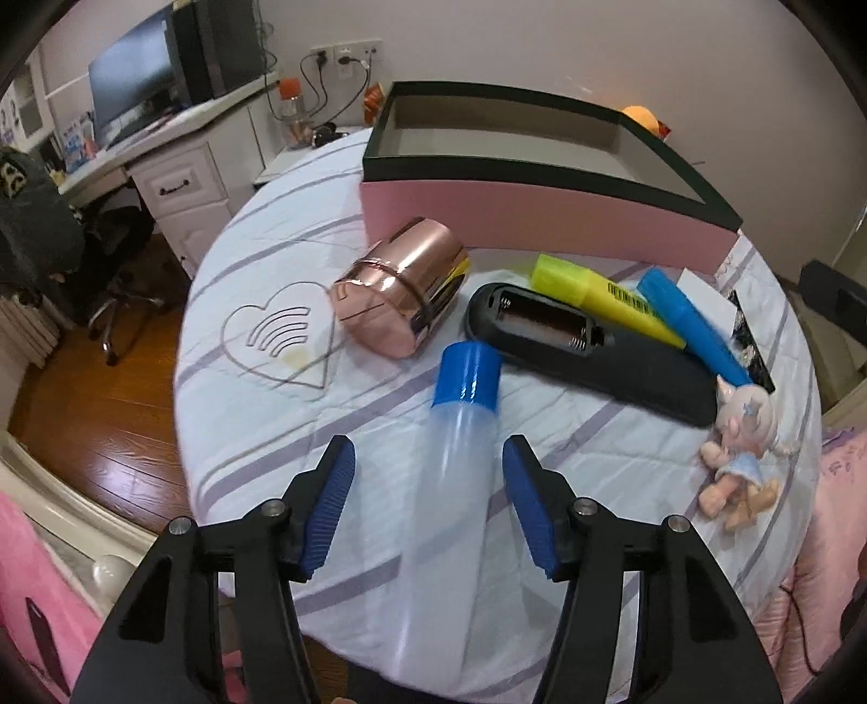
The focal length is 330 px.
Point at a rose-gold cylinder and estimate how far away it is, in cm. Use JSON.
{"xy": [401, 287], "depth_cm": 12.7}
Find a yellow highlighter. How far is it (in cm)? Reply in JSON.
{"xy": [602, 298], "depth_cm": 15.8}
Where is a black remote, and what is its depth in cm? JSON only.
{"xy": [596, 358], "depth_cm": 13.8}
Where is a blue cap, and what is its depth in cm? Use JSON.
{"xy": [467, 377], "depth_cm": 11.7}
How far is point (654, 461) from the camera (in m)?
0.12
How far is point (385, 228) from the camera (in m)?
0.18
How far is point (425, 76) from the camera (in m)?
0.82
